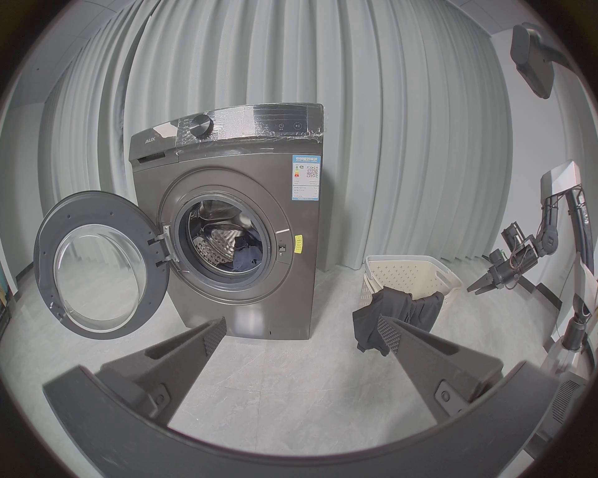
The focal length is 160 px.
Let me know the depth of the spot at pixel x=299, y=347. Answer in centimetres. Roughly is fine.
=> ~61 cm
Which is nearer to us in this shot, the spot at pixel x=390, y=298 or the spot at pixel x=281, y=104?
=> The spot at pixel x=281, y=104
The spot at pixel x=262, y=376 is it farther from camera than the spot at pixel x=195, y=138?
=> Yes
Find the distance between the spot at pixel x=337, y=92 and the camera. Answer in centimetres. Roughly is fine.
=> ~68 cm
Please give distance of the spot at pixel x=337, y=92 from the spot at pixel x=262, y=376. Answer in centimetres. Roughly is fine.
=> ~138 cm
Tell me the distance from the viewpoint to the spot at pixel x=288, y=357. Answer in centimetres. Roughly is fine.
=> ~57 cm
